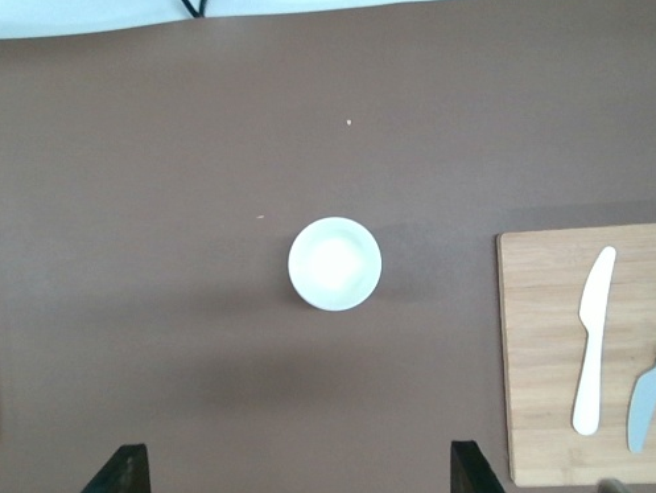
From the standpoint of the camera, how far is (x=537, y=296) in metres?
0.473

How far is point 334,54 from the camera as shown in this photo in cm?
50.9

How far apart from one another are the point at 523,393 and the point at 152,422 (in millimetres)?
365

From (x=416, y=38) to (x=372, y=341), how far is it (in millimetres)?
298

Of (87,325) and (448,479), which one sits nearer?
(448,479)

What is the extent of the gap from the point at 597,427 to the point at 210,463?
0.373m

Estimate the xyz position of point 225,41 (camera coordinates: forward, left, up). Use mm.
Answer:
(518, 103, 205)

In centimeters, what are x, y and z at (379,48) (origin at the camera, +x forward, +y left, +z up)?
(50.6, -5.0, 19.4)

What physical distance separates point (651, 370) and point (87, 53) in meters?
0.631

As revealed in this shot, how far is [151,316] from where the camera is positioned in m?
0.514

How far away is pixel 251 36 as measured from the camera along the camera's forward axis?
0.516 m

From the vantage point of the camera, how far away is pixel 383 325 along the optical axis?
1.626 ft

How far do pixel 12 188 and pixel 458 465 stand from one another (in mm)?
550

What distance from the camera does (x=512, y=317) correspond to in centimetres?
47.5

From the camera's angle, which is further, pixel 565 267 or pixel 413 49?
pixel 413 49

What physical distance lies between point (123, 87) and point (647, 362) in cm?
57.5

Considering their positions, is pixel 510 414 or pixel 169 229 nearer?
pixel 510 414

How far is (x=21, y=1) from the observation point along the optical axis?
533mm

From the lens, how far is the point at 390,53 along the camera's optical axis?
50.5cm

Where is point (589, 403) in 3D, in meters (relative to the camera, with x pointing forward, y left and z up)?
(0.464, -0.243, -0.146)

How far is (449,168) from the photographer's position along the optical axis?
19.54 inches
